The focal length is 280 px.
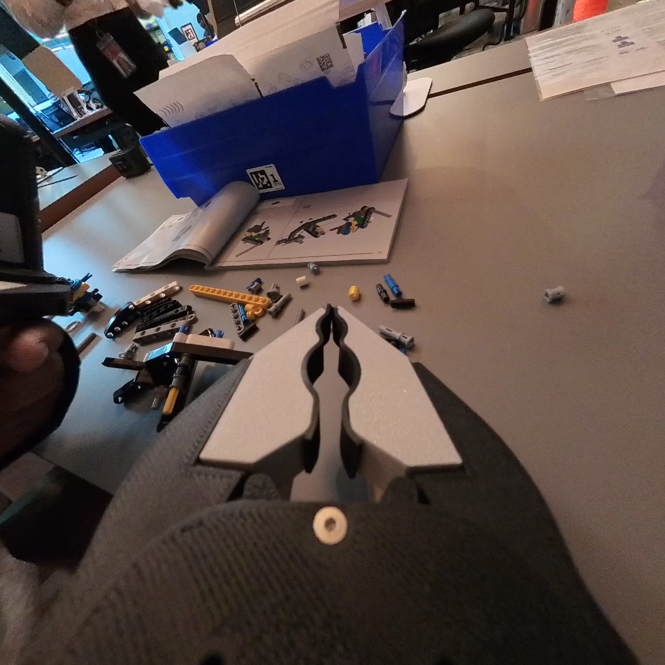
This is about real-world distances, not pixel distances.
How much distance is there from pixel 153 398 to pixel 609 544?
256 millimetres

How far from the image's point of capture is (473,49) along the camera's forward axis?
258.9 cm

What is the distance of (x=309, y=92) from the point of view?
0.24 m

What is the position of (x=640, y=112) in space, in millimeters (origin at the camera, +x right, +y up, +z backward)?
(269, 192, -244)

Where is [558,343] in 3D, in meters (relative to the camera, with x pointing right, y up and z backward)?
(0.117, -0.006, -0.145)

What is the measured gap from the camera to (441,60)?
1747 mm

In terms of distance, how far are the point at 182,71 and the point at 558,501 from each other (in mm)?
403

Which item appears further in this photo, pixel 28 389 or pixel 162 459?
pixel 28 389

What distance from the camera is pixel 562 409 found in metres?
0.13

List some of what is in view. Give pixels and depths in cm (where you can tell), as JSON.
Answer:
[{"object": "small black-and-yellow partial assembly", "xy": [169, 370]}, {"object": "grey table", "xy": [522, 233], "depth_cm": 19.9}, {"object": "open paper instruction booklet", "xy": [306, 230], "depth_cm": 28.3}]

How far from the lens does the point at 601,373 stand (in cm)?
13.1

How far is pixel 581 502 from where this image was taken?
10.6 centimetres

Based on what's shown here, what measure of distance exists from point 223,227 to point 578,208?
0.31 metres

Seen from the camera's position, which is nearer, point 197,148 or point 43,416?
point 43,416

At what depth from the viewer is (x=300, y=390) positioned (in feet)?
0.27

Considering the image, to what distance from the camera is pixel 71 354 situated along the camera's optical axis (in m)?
0.17

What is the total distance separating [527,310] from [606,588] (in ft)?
0.40

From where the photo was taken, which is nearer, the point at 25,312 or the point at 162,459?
the point at 162,459
